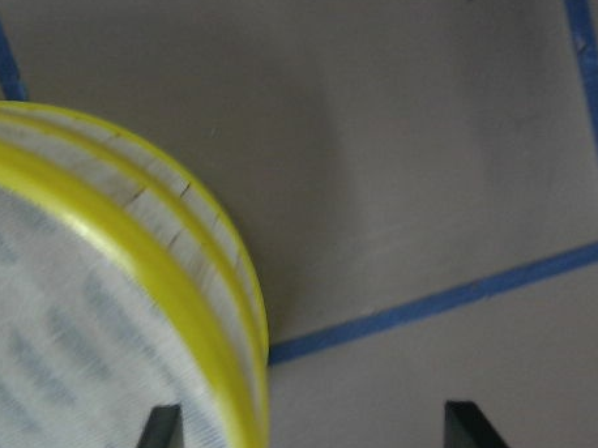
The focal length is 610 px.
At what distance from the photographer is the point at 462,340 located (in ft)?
0.97

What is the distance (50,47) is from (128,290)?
0.418ft

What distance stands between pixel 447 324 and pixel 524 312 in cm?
3.7

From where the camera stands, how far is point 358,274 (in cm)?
28.5

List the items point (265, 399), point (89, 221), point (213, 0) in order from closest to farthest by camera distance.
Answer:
1. point (89, 221)
2. point (265, 399)
3. point (213, 0)

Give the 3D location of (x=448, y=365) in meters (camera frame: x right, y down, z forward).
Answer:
(0.071, 0.068, 0.297)

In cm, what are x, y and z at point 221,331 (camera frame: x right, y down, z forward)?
(-2.1, 2.9, 16.6)

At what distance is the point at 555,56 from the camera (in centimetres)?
26.8

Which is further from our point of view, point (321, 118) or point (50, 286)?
point (321, 118)

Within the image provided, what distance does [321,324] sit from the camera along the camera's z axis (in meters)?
0.29

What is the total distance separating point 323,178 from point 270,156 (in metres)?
0.03

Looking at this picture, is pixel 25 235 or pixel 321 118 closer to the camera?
pixel 25 235

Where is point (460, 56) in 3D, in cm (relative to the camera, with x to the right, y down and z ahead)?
(7.0, -7.2, 26.6)

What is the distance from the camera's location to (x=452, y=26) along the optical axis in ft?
0.86

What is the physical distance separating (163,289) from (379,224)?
0.15m

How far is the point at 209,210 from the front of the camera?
0.25m

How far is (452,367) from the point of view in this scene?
29.7 centimetres

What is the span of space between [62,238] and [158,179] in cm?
4.6

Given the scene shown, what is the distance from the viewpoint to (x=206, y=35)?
25.7 centimetres

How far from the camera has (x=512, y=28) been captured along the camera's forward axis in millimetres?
264

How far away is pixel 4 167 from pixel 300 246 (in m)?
0.15

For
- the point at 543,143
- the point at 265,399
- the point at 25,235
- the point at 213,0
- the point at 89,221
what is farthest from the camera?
the point at 543,143
